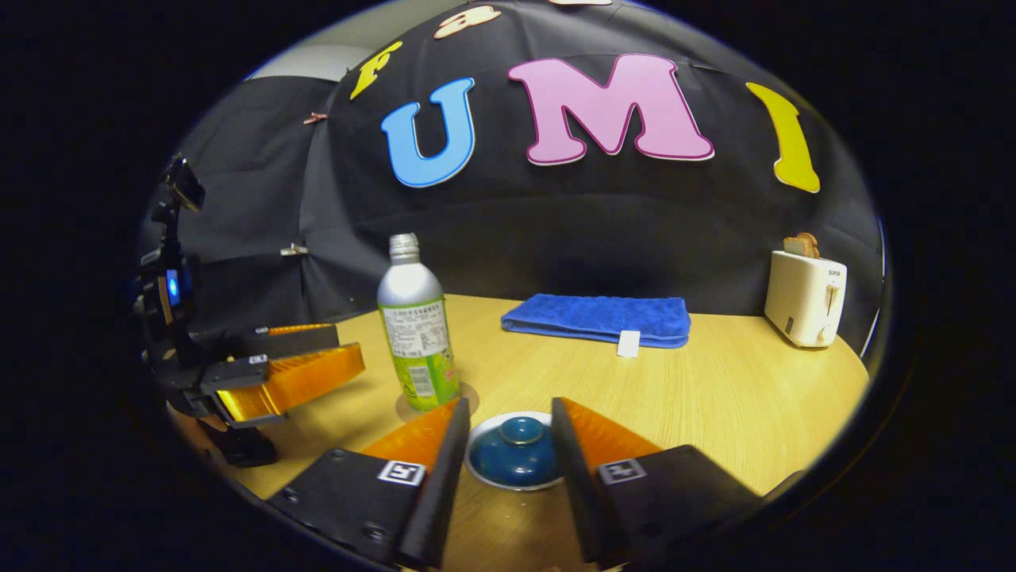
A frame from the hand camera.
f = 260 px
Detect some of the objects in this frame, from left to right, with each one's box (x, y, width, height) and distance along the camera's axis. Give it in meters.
- silver green bottle: [377, 234, 83, 178], 0.203 m
- blue letter U: [381, 77, 94, 110], 0.625 m
- blue towel: [502, 294, 189, 54], 0.400 m

